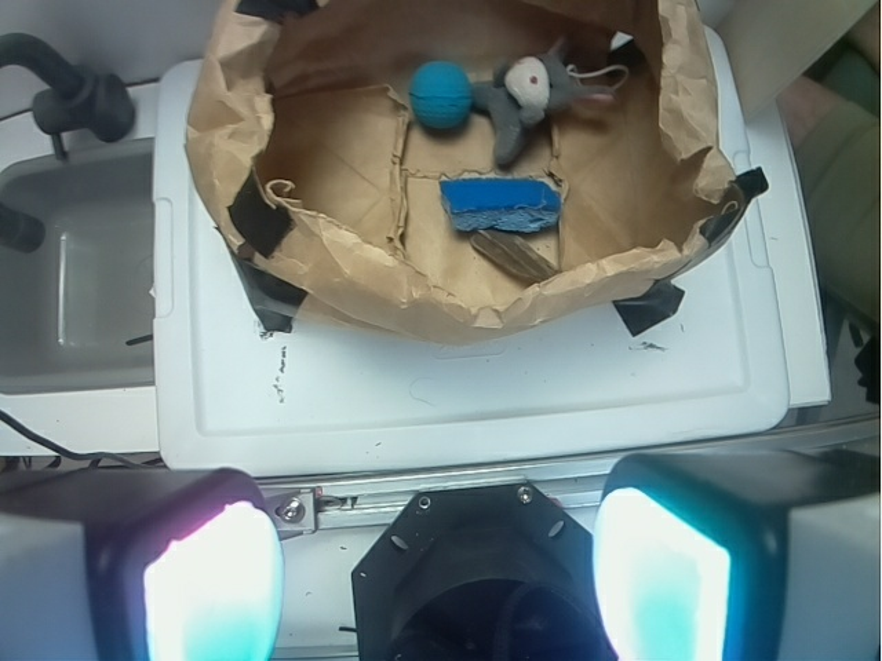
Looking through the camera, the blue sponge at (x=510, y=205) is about 27 centimeters away.
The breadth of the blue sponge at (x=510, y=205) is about 3 centimeters.
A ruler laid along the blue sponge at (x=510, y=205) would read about 7 centimeters.
